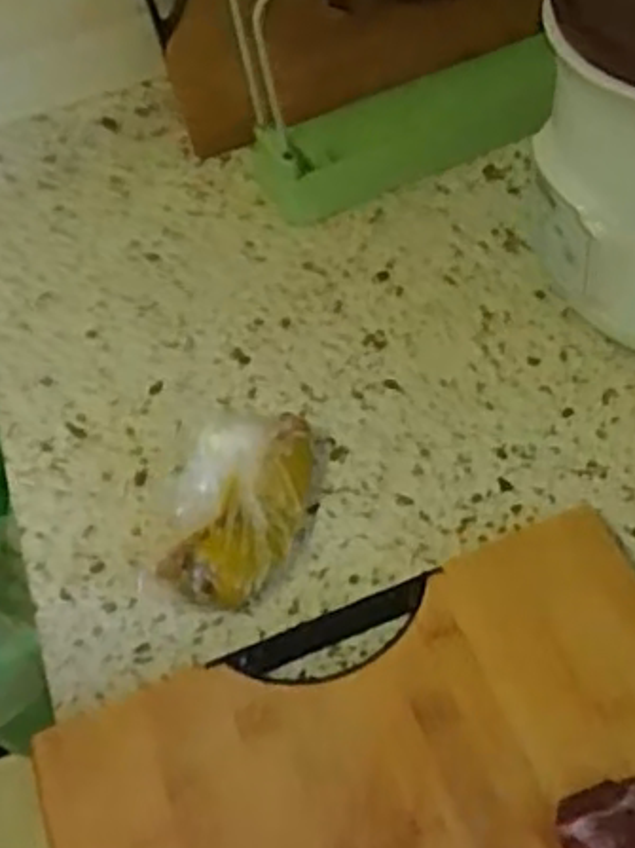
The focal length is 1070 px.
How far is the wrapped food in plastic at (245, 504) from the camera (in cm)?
58.1
